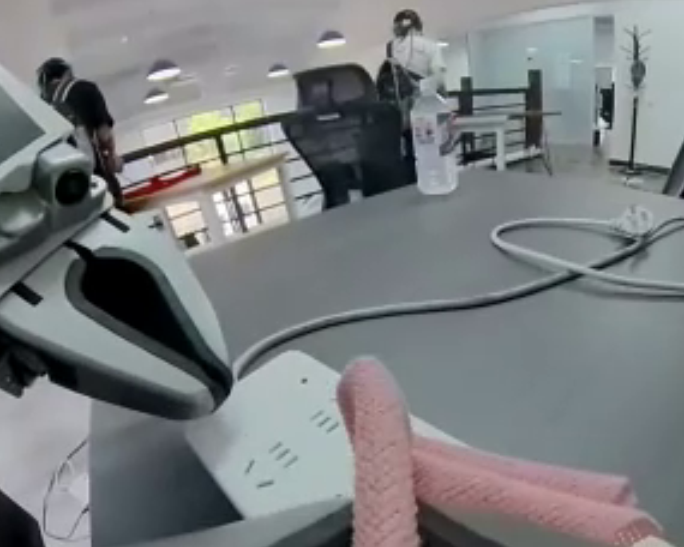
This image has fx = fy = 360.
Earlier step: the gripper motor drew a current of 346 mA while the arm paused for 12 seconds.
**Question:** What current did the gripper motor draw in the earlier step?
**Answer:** 346 mA.

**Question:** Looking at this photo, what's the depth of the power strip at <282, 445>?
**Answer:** Its depth is about 15.6 centimeters.

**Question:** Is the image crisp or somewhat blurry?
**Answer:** Somewhat blurry.

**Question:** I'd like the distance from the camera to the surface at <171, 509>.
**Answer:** It's 16.1 centimeters away.

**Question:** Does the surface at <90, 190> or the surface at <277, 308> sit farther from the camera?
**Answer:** The surface at <277, 308> lies farther out.

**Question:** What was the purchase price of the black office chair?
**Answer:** The photo cannot show this.

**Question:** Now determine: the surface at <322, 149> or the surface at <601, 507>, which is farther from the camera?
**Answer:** The surface at <322, 149> is further.

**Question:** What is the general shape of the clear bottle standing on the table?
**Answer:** Roughly cylindrical.

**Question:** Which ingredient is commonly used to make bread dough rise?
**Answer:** Yeast.

